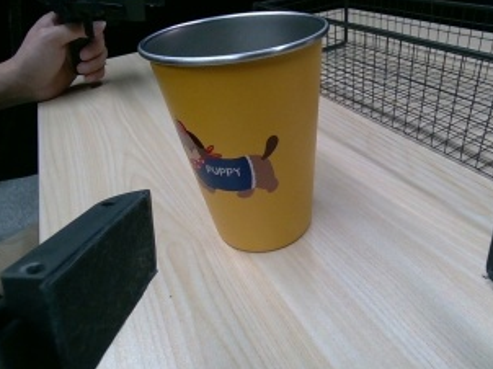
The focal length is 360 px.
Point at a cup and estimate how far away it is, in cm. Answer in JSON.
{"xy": [237, 128], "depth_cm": 14.7}
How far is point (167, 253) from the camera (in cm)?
20.4
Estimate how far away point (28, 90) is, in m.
0.415
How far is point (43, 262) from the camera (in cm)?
5.8
